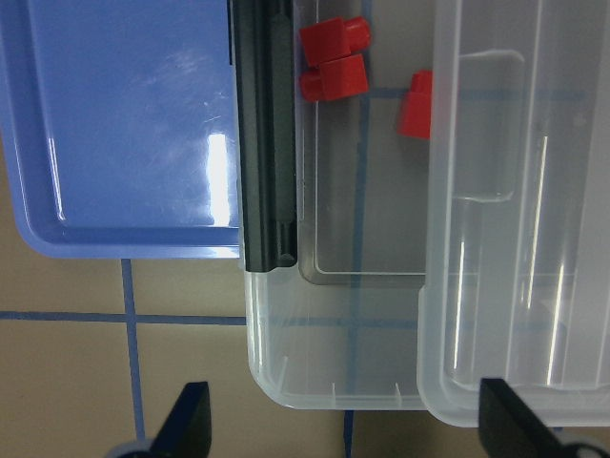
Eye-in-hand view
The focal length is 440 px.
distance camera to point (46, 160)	42.5 centimetres.
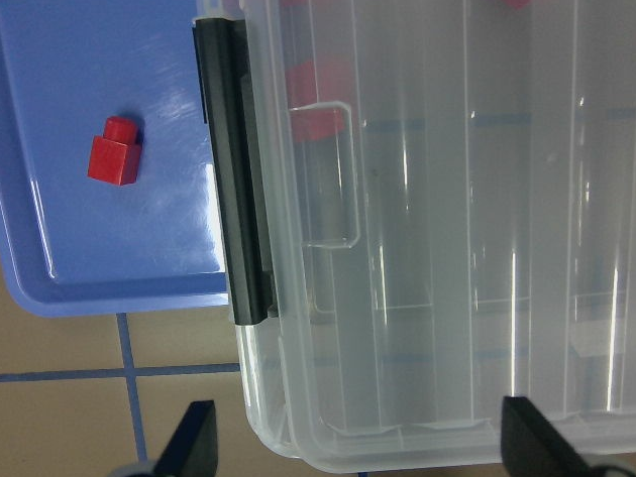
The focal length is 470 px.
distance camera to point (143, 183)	43.9 centimetres.
